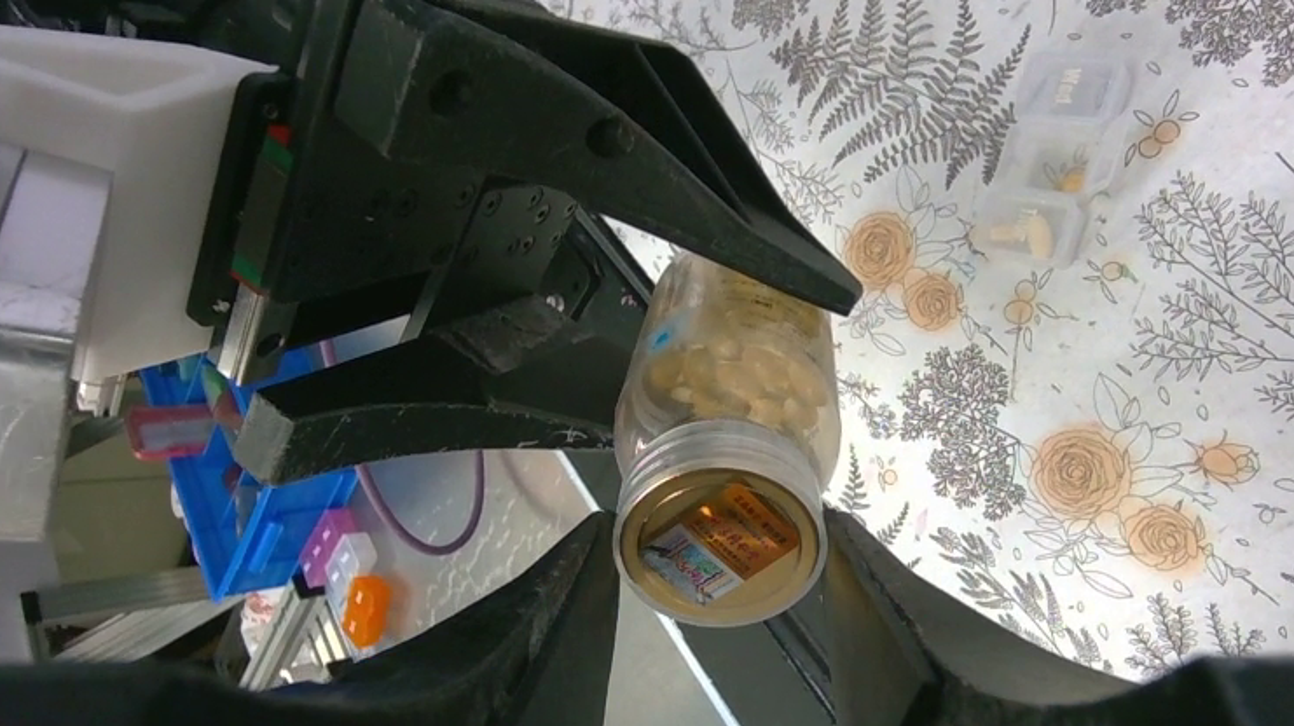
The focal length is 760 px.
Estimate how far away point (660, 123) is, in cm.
17.5
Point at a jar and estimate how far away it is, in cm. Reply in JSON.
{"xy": [725, 414], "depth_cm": 15.2}
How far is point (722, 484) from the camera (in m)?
0.133
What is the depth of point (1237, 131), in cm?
29.3
